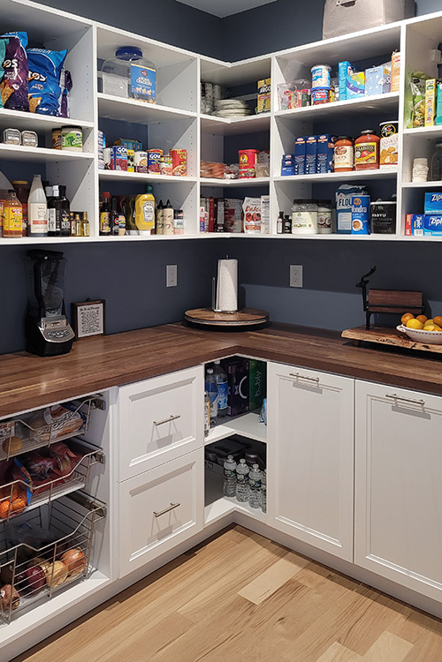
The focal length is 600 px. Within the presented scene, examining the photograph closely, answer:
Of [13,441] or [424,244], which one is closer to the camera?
[13,441]

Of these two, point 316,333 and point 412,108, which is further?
point 316,333

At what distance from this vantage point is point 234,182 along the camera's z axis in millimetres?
2979

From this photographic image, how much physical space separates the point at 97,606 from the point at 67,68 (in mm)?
2091

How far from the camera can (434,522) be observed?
210 centimetres

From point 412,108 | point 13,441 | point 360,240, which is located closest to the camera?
point 13,441

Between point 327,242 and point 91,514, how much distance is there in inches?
65.5

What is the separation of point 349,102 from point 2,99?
52.8 inches

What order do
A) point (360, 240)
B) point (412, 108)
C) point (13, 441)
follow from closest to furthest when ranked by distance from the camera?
1. point (13, 441)
2. point (412, 108)
3. point (360, 240)

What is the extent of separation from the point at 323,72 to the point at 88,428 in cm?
177

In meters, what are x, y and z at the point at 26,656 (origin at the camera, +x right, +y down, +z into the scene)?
(-0.65, 1.09, 2.01)

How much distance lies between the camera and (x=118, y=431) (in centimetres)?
217

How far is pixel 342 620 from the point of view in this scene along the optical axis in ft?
7.20

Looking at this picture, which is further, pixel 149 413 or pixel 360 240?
pixel 360 240

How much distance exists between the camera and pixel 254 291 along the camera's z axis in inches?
131

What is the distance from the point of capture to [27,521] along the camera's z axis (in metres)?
2.51

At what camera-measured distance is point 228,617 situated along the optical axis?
2221mm

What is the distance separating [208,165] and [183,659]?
2.13m

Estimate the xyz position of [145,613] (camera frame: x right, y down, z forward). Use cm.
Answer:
(-28, 105, 224)

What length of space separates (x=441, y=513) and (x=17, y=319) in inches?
70.2

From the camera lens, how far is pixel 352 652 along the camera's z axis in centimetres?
204

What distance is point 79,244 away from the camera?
8.73ft

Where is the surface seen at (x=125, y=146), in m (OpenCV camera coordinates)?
(-0.42, -0.81, 2.62)
